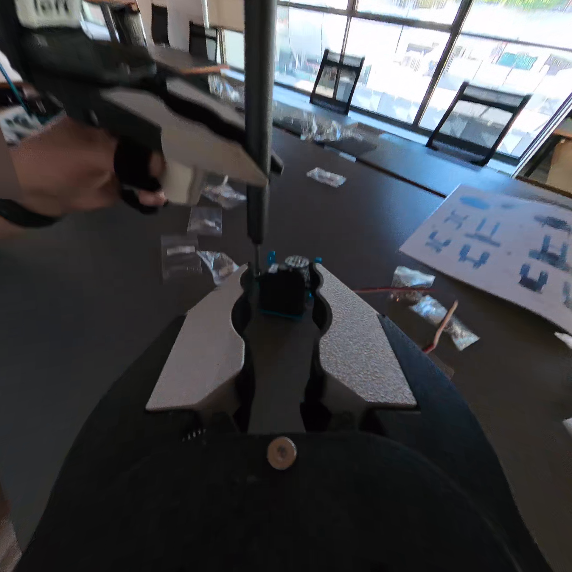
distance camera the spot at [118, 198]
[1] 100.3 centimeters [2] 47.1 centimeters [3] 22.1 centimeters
3
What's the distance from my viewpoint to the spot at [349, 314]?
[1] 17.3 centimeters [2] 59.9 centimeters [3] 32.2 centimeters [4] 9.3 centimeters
4
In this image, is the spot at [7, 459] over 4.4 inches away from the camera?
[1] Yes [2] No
1
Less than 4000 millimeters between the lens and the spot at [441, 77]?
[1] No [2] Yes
2
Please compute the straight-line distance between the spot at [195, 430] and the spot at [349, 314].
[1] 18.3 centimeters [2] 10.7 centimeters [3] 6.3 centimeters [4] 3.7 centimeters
3
